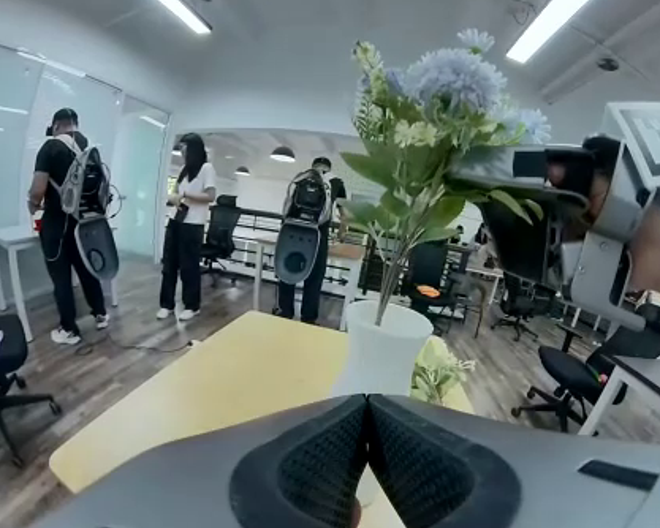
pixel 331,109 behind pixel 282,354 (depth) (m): 2.58
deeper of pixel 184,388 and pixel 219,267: pixel 219,267
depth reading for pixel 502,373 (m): 1.73
